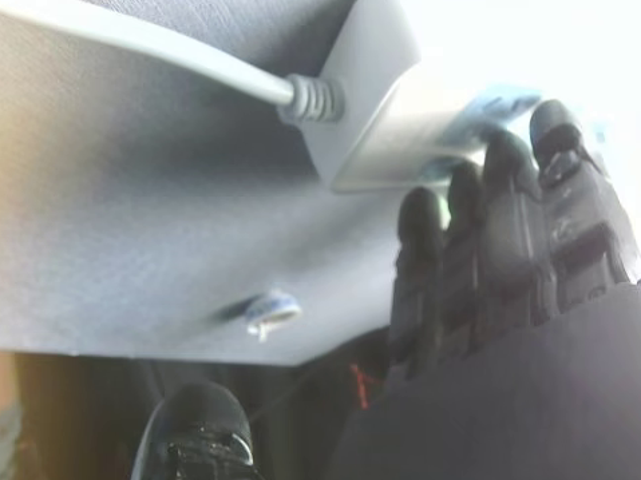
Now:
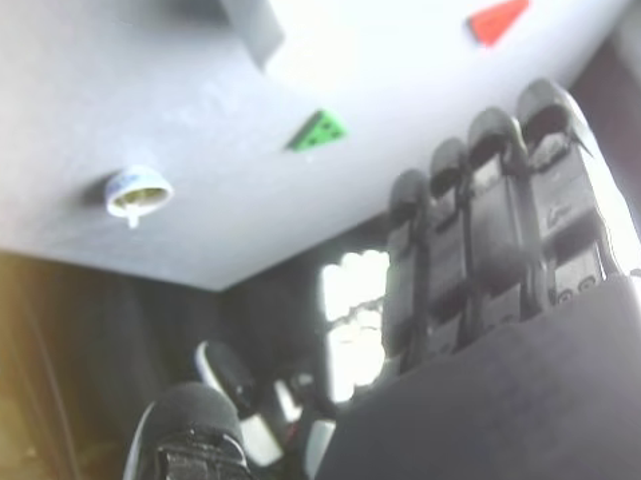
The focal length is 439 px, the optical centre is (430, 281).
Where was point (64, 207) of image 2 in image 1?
[206, 324]
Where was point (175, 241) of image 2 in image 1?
[280, 334]
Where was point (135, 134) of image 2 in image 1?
[284, 270]
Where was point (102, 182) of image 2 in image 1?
[243, 305]
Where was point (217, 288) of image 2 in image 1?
[297, 362]
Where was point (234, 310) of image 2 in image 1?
[310, 385]
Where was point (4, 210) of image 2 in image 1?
[160, 331]
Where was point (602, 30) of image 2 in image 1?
out of view
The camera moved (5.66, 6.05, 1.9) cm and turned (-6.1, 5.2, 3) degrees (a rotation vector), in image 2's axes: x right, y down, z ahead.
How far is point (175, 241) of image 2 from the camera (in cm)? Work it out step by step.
In image 1: (280, 334)
Lens distortion: small
With the camera's turn undone = (280, 334) rotated by (6.1, -5.2, -3) degrees = (237, 297)
Shift in x = 237 - 175 = 62 px
Pixels from centre = 237 - 430 = -193 px
Depth = (focal length * move right - pixels from centre * move ahead) / shift = (439 * 5.66 - (-193) * 1.9) / 62 = (2484.74 - (-366.7)) / 62 = 2851.44 / 62 = 46.0 cm
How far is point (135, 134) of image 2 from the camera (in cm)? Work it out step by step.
In image 1: (284, 270)
Lens distortion: small
With the camera's turn undone = (284, 270) rotated by (6.1, -5.2, -3) degrees = (235, 231)
Shift in x = 235 - 135 = 100 px
Pixels from centre = 235 - 430 = -195 px
Depth = (focal length * move right - pixels from centre * move ahead) / shift = (439 * 5.66 - (-195) * 1.9) / 100 = (2484.74 - (-370.5)) / 100 = 2855.24 / 100 = 28.6 cm
